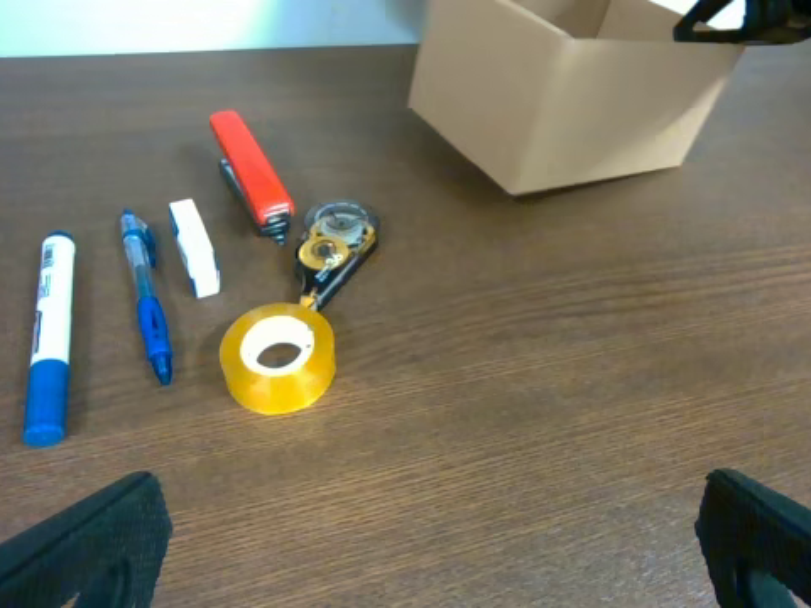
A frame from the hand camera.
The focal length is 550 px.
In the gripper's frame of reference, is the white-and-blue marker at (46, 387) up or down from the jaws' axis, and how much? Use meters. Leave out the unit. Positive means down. +0.067
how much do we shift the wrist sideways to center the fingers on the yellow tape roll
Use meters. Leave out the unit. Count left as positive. +0.074
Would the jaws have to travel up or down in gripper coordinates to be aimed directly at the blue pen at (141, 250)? down
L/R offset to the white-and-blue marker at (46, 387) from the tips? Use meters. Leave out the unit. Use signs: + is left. +0.174
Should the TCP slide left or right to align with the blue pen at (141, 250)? left
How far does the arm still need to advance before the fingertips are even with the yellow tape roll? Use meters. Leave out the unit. 0.137
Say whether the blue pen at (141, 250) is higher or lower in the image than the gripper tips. higher
